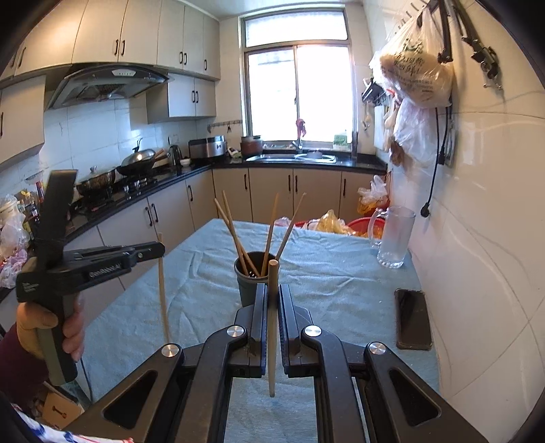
**distance from camera to the dark cup located at <250, 283>?
A: 0.55 m
B: 0.22 m
C: 0.34 m
D: 0.14 m**
C

**Which sits further from the lens, pixel <178, 128> or pixel <294, 265>?
A: pixel <178, 128>
B: pixel <294, 265>**
A

**Which is further into the scene, pixel <307, 217> or pixel <244, 123>?
A: pixel <244, 123>
B: pixel <307, 217>**
A

**pixel <143, 120> further than 0.82 m from cam
A: Yes
B: No**
A

**Camera distance of pixel <146, 145>?
A: 2.19 m
B: 3.13 m
C: 1.54 m
D: 1.08 m**
C

**Where along the depth axis is pixel <195, 183>, counting from the camera?
A: 2.96 m
B: 0.81 m
C: 5.67 m
D: 1.55 m**
D

